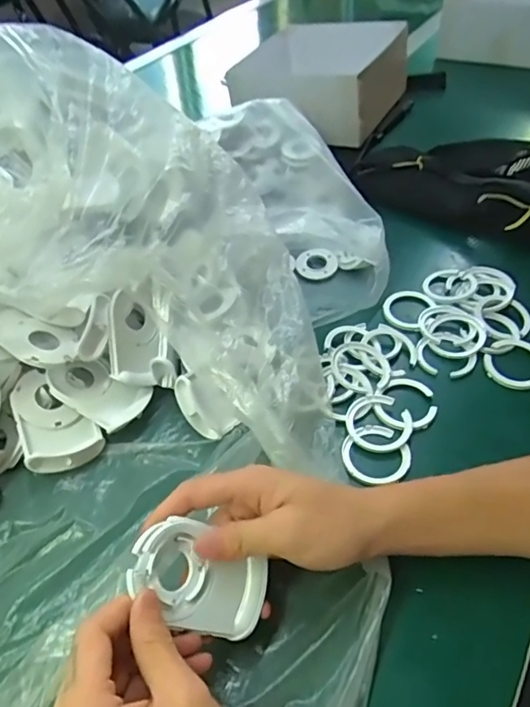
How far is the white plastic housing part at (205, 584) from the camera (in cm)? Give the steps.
Opposite edges: (127, 569), (264, 603)
Actual span ≈ 8.1 cm
Apparent span = √((264 − 127)² + (603 − 569)²) = 141 px
Focal length ≈ 540 px
Distance from the camera = focal length × actual span ÷ apparent span = 540 × 8.1 ÷ 141 = 31.0 cm
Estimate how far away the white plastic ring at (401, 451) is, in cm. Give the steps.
Opposite edges: (341, 454), (410, 464)
Actual span ≈ 5.4 cm
Apparent span = √((410 − 341)² + (464 − 454)²) = 70 px
Distance from the camera = focal length × actual span ÷ apparent span = 540 × 5.4 ÷ 70 = 41.7 cm
